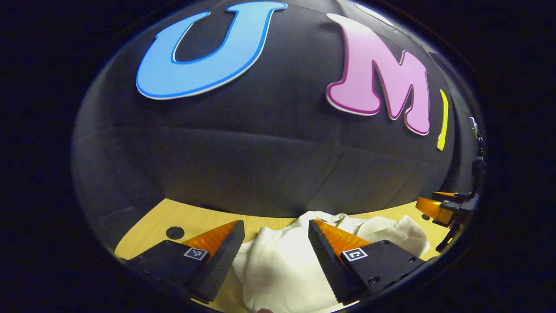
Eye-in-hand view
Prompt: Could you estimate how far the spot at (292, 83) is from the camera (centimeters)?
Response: Around 18.2 centimeters

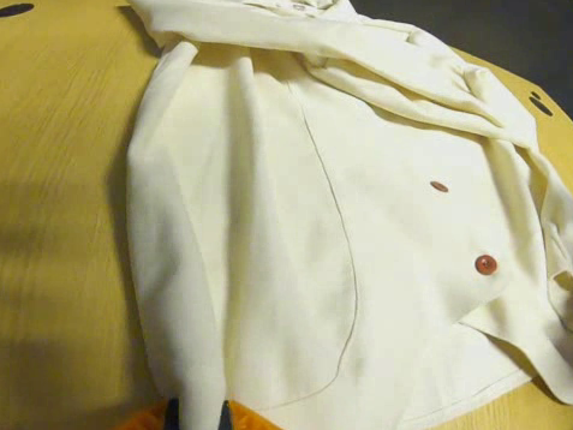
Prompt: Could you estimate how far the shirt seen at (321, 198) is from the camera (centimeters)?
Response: Around 22.1 centimeters

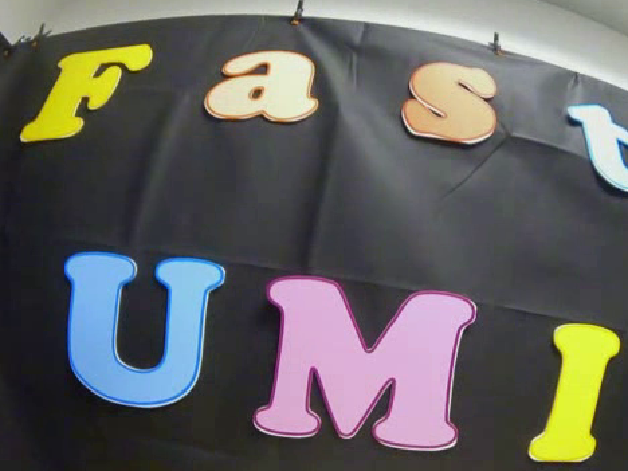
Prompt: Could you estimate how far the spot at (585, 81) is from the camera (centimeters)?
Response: Around 94.6 centimeters

